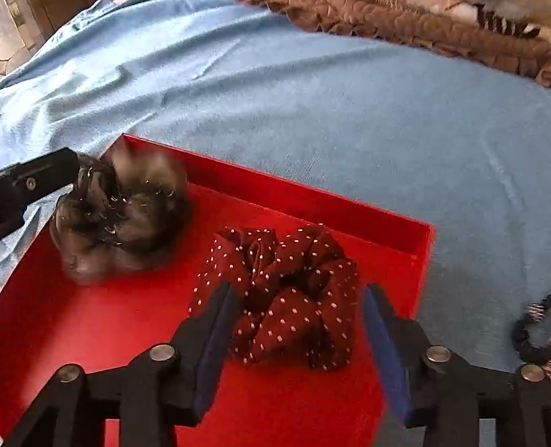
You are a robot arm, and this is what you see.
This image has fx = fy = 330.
Please give distance of the brown quilt located at (356, 0) from the blue bedsheet located at (411, 113). In centimetres, please. Digits only. 18.8
The blue bedsheet located at (411, 113): less than 40 cm from camera? yes
how far away is the brown quilt located at (356, 0) from the camera in this shot
In centimetres, please. Digits only. 32.8
What distance separates the red tray located at (89, 315) from the camera? In centimetres, please. Digits only. 19.0
